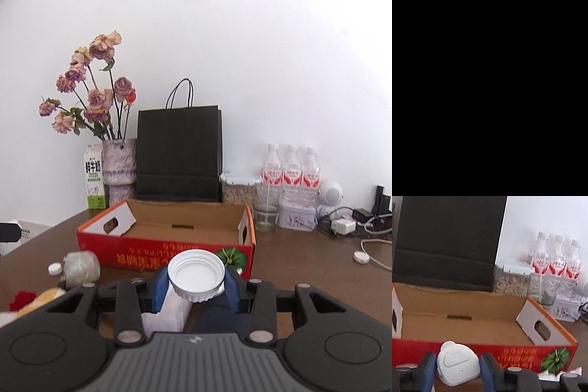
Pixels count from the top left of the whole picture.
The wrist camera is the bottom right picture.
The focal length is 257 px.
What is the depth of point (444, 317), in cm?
58.4
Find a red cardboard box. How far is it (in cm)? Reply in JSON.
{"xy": [478, 329], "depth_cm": 56.0}
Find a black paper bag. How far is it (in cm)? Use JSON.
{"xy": [451, 234], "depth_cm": 61.7}
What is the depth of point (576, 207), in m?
0.73
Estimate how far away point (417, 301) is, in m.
0.56
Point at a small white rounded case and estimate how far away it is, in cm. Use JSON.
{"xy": [458, 367], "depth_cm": 14.2}
